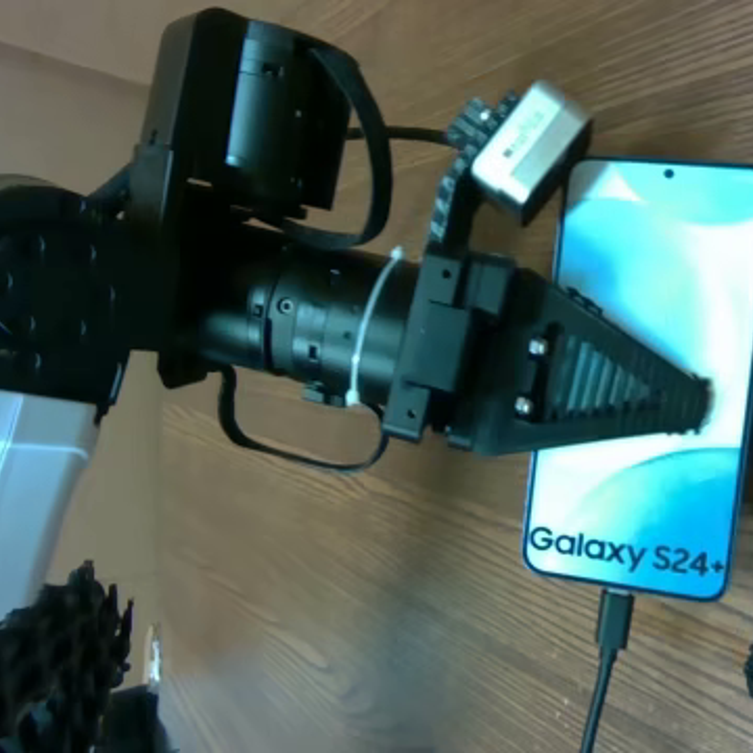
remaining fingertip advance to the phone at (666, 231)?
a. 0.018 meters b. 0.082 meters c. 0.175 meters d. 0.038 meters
c.
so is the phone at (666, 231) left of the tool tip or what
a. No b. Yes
a.
